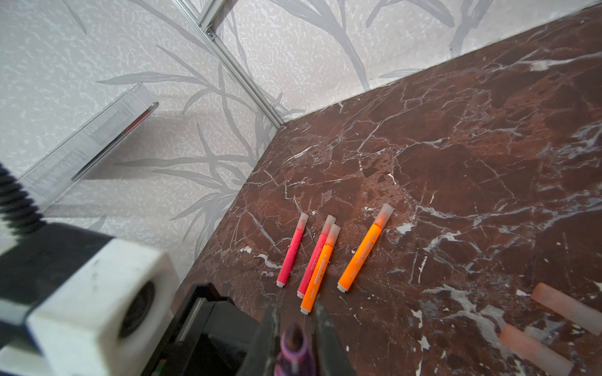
Q1. Which would survive longer if the image were gradually cropped from the right: the pink pen seen at <283, 276> or the cap seen at <387, 209>?
A1. the pink pen

Q2. One person says the pink pen seen at <283, 276> is left of the cap seen at <387, 209> in the camera view; another says right. Which word did the mistaken person use: right or left?
A2. right

Q3. Sorting by position in the frame with the highest in the image listed first, which of the pink pen seen at <283, 276> or the cap seen at <387, 209> comes first?
A3. the cap

Q4. Which of the cap seen at <387, 209> or the pink pen seen at <283, 276> has the larger y coordinate if y increases downward in the image?
A4. the pink pen

